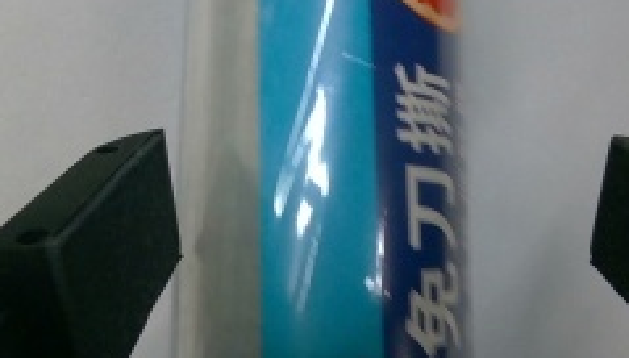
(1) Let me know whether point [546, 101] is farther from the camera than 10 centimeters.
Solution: Yes.
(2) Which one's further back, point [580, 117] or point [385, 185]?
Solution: Point [580, 117].
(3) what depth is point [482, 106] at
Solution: 15.2 centimeters.
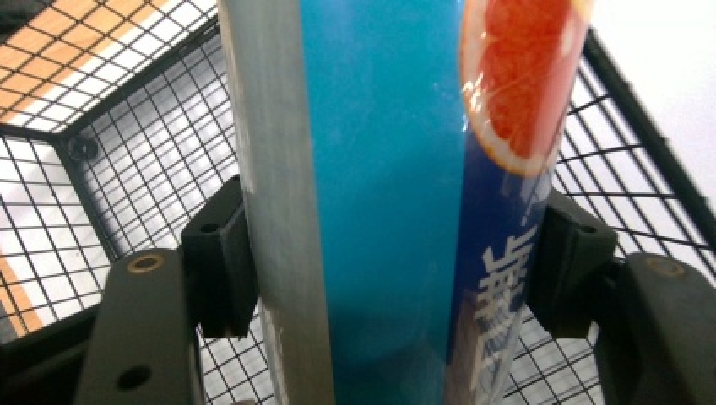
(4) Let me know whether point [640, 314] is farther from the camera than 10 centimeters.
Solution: No.
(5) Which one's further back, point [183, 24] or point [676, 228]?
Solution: Point [183, 24].
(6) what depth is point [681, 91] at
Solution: 15.9 centimeters.
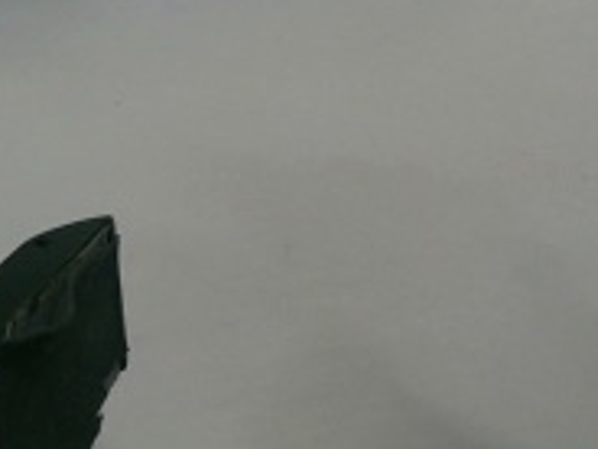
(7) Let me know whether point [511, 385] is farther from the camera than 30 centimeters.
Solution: No.
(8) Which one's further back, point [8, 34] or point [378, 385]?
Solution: Point [8, 34].
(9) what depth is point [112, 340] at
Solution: 9.3 centimeters.
